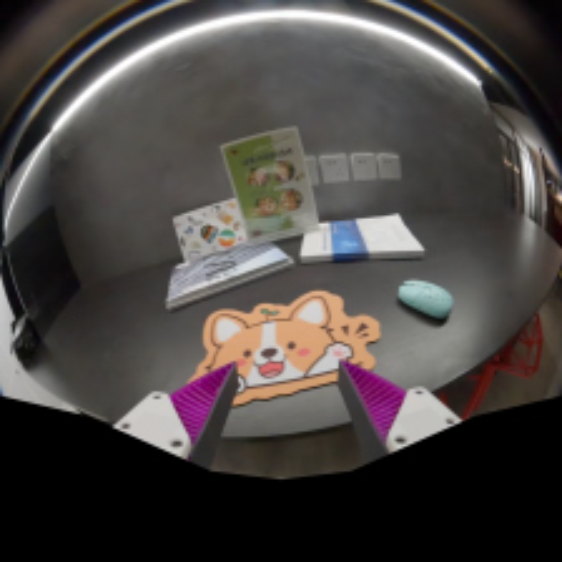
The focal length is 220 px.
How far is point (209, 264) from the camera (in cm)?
57.5
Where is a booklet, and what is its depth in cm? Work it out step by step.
Position in the image: (222, 267)
Edges: (168, 290), (279, 249)
Size in the image = sqrt((279 - 168)^2 + (290 - 249)^2) = 118 px
Physical size ≈ 30.2 cm
Depth = focal length * physical size / size in the image = 220 * 30.2 / 118 = 56.3 cm
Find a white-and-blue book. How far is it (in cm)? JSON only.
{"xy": [367, 239], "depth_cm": 51.1}
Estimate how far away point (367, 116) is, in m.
0.52
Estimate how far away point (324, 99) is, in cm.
49.0
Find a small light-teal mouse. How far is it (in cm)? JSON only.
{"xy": [425, 299], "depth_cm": 28.7}
